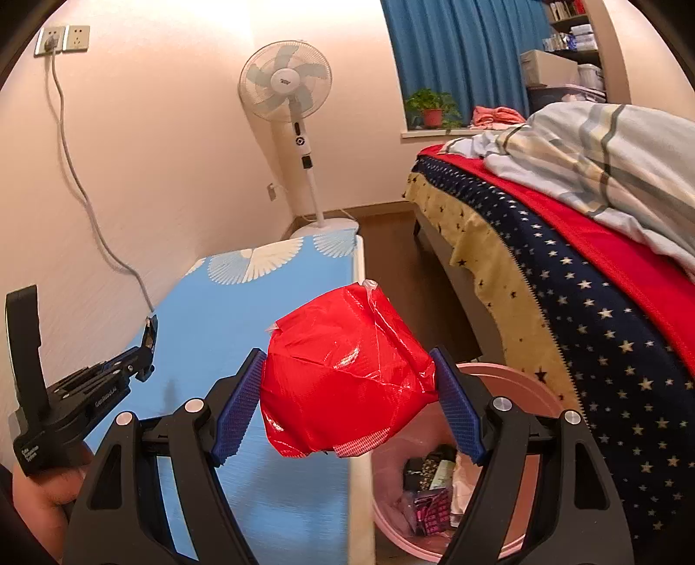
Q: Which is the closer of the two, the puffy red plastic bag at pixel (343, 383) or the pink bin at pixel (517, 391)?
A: the puffy red plastic bag
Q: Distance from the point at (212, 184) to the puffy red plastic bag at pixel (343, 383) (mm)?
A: around 900 mm
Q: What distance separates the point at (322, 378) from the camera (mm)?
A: around 96 mm
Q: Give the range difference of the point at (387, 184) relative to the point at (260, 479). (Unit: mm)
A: around 1336 mm
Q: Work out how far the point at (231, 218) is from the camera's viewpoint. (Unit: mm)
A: around 903 mm
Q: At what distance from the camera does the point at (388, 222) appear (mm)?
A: around 1520 mm
